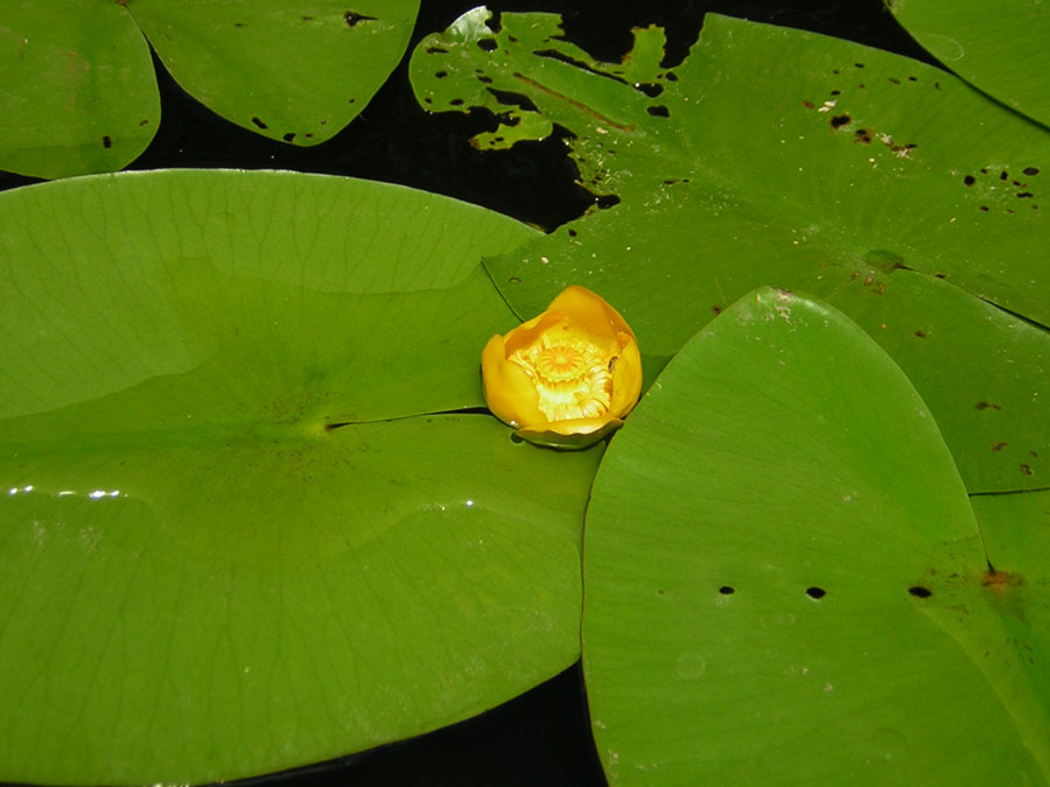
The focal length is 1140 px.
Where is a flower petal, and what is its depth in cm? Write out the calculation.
Position in the image: (569, 433)
Endpoints: (515, 434), (622, 424)
Size in the image = √((622 - 515)² + (434 - 424)²) = 107 px
Actual size ≈ 3.1 cm
Distance from the camera = focal length × actual size / size in the image = 1140 × 3.1 / 107 = 33.0 cm
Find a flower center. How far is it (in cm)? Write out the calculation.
Position in the image: (568, 376)
Endpoints: (527, 346), (608, 407)
Size in the image = √((608 - 527)² + (407 - 346)²) = 101 px
Actual size ≈ 3.0 cm
Distance from the camera = focal length × actual size / size in the image = 1140 × 3.0 / 101 = 33.9 cm
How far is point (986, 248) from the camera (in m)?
0.361
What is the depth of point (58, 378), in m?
0.319
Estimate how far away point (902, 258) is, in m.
0.361
